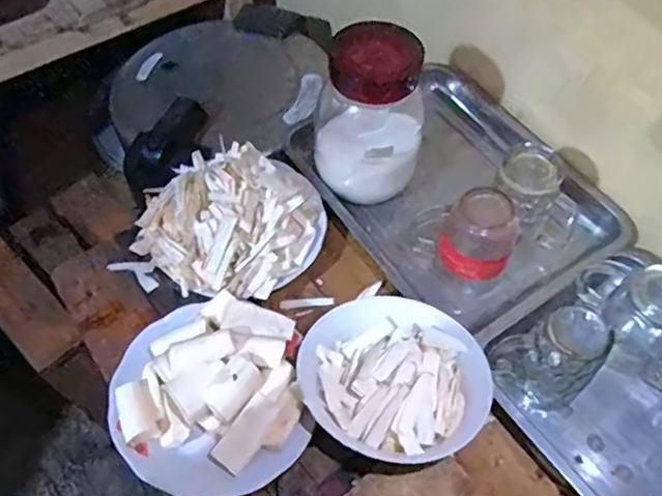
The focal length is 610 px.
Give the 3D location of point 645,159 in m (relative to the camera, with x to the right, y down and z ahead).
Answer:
(0.351, -0.098, 0.684)

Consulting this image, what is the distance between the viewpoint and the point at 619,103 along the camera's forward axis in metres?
0.677

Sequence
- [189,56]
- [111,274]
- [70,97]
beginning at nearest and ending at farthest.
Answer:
[111,274] → [189,56] → [70,97]

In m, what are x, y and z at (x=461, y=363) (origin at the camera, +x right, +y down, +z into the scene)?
(0.133, 0.119, 0.621)

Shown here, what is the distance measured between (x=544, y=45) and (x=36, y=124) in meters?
0.998

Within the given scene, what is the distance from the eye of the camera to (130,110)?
1026 millimetres

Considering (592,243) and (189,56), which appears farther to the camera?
(189,56)

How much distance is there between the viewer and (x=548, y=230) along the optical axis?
72.6 cm

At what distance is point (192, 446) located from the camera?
1.987 feet

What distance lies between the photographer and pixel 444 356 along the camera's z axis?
2.046 feet

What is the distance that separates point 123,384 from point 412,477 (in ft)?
1.002

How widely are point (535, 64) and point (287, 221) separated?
38.1 centimetres

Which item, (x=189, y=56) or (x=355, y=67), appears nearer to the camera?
(x=355, y=67)

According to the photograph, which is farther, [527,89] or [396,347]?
[527,89]

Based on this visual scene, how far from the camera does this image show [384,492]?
588mm

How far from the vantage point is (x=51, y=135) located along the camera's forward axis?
1.299 metres

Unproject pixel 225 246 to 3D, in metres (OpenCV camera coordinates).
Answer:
(-0.118, -0.001, 0.680)

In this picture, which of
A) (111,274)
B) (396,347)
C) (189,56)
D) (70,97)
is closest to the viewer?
(396,347)

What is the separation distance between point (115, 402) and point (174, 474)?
93 millimetres

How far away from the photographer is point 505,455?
622 mm

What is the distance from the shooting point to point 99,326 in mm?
701

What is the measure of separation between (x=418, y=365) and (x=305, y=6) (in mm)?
943

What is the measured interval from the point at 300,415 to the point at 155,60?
0.697 m
